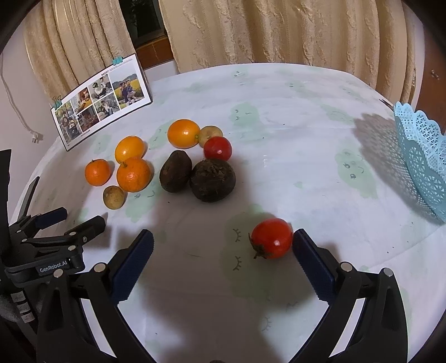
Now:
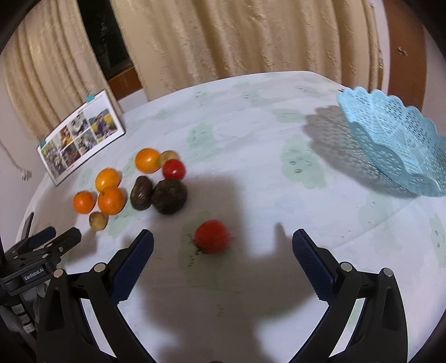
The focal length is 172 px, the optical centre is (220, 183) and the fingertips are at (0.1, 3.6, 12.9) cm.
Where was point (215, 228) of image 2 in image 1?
[280, 228]
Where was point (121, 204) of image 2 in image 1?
[146, 180]
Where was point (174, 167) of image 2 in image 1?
[219, 146]
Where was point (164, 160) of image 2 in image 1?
[206, 136]
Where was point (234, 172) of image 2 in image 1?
[289, 164]
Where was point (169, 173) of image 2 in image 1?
[213, 152]
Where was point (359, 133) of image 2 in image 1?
[413, 153]
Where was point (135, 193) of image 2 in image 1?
[168, 171]
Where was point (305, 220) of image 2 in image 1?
[360, 231]
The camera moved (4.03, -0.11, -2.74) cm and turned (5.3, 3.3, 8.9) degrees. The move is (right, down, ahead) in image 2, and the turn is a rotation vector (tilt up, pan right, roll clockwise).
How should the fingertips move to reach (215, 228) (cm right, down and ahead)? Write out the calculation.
Match in image 1: (280, 228)
Lens distortion: small
With the camera's turn undone = (280, 228) rotated by (-5.3, -3.3, -8.9) degrees = (278, 235)
Disparity in x = 278 − 215 = 63 px
Pixels from centre = 278 − 220 = 58 px
Depth = (focal length × move right − pixels from centre × move ahead) / disparity = (172 × 4.03 − 58 × (-2.74)) / 63 = (693.16 − (-158.92)) / 63 = 852.08 / 63 = 13.5 cm
Right of the camera = (x − centre x) × depth / focal length = (215 − 220) × 13.5 / 172 = -0.4 cm
Down from the camera = (y − centre y) × depth / focal length = (228 − 183) × 13.5 / 172 = 3.5 cm
From the fingertips = (right, down, depth) − fingertips = (-0.4, 3.5, 13.5) − (0.1, 3.6, 12.9) = (-0.5, -0.1, 0.6) cm
Between the fingers? maybe
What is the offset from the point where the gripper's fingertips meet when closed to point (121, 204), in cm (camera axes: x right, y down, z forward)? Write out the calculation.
Match in image 1: (146, 180)
Lens distortion: too large to triangulate
Depth ≈ 19.2 cm
Right of the camera ≈ -12.7 cm
Down from the camera ≈ 2.7 cm
From the fingertips = (right, down, depth) − fingertips = (-12.7, 2.7, 19.2) − (0.1, 3.6, 12.9) = (-12.8, -0.9, 6.3) cm
Between the fingers? no
